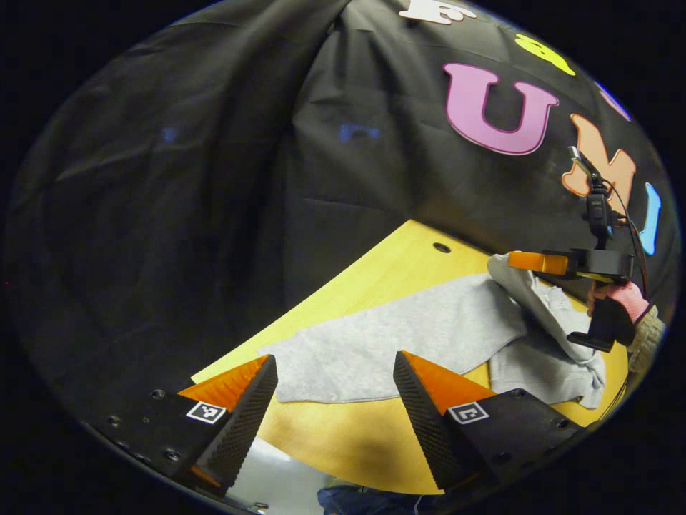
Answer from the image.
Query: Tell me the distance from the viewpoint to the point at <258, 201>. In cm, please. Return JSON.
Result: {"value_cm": 55.5}
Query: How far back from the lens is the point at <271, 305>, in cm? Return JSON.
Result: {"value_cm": 79.9}
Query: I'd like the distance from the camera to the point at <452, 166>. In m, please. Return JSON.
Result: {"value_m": 0.546}
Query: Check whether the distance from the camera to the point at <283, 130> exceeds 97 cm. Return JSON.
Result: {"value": false}
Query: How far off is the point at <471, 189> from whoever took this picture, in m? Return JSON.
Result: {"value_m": 0.554}
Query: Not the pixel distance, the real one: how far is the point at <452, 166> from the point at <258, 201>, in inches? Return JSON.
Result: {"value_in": 21.5}
